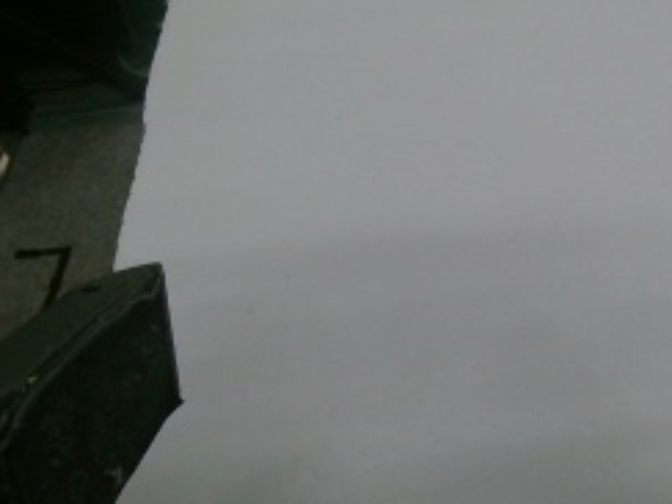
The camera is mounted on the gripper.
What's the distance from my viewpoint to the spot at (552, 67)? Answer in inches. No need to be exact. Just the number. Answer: 9
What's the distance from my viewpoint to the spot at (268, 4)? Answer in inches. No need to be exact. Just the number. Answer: 11
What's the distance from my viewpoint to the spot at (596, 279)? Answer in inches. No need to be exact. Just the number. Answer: 6
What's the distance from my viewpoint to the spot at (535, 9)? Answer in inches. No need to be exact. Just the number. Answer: 10
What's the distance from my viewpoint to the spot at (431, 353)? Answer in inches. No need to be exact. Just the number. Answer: 6
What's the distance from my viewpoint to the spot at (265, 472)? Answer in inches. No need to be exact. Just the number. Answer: 6
